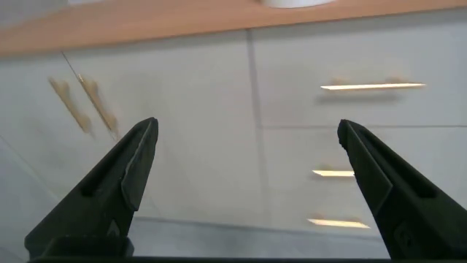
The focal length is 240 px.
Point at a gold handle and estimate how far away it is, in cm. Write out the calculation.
Location: (60, 87)
Opposite edges: (58, 82), (89, 127)
Size in the image = √((89 − 58)² + (127 − 82)²) = 55 px
Physical size ≈ 12.6 cm
Depth = focal length × physical size ÷ size in the image = 240 × 12.6 ÷ 55 = 55.0 cm
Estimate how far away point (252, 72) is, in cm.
45.3
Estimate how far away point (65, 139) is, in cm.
66.1
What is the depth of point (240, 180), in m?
0.656
